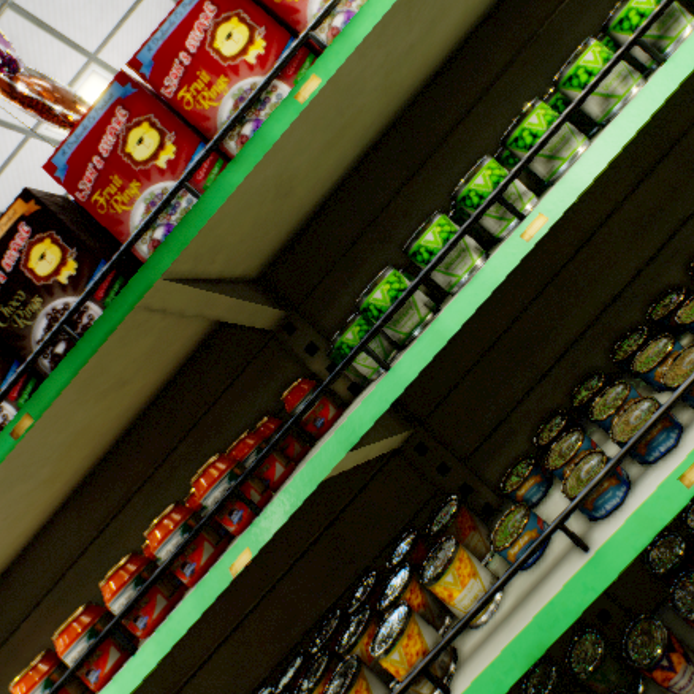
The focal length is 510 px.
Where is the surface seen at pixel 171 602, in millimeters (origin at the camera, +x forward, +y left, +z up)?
(1438, 431, -634)

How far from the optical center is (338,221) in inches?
68.0

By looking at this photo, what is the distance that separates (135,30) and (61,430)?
453 centimetres

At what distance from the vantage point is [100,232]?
4.70 ft

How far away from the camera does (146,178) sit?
1.26 metres

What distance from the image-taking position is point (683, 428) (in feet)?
3.72

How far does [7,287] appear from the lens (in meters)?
1.37

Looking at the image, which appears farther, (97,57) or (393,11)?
(97,57)

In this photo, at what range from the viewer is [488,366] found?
170 cm

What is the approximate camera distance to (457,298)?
1109mm

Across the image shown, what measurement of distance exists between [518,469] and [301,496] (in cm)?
74

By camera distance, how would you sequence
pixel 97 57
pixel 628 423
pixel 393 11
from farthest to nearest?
pixel 97 57 → pixel 628 423 → pixel 393 11

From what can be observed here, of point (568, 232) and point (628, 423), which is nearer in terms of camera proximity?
point (628, 423)

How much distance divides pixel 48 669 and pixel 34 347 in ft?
2.77

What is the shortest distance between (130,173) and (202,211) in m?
0.26

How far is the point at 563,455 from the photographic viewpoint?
1.39m

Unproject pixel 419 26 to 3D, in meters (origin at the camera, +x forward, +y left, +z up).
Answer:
(1.21, -0.19, 0.84)

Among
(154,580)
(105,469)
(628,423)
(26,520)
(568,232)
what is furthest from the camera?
(105,469)

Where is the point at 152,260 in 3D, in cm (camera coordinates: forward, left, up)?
(120, 44, 21)

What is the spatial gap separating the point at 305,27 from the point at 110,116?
0.53 meters

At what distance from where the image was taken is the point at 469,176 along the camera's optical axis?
113 centimetres

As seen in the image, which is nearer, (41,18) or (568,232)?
(568,232)

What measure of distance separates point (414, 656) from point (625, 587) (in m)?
0.87
